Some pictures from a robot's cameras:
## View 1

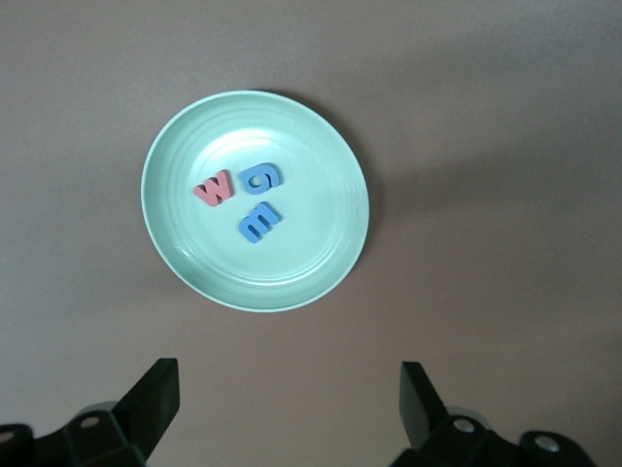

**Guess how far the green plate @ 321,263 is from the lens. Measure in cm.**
35.3cm.

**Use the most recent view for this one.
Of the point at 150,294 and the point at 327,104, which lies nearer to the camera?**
The point at 327,104.

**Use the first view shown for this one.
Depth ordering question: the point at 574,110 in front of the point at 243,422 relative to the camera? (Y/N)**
Y.

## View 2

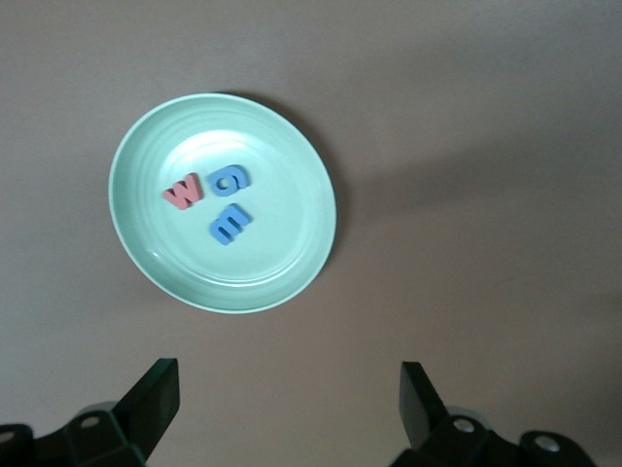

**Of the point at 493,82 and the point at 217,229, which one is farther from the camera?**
The point at 217,229.

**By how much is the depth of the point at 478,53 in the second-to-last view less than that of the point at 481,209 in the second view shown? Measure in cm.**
4.7cm.

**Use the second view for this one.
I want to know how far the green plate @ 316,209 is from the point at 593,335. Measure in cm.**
30.6cm.

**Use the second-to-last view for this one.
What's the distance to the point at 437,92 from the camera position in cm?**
29.9cm.

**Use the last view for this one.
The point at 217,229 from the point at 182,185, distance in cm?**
5.0cm.

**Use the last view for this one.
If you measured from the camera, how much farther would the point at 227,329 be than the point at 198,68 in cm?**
9.9cm.

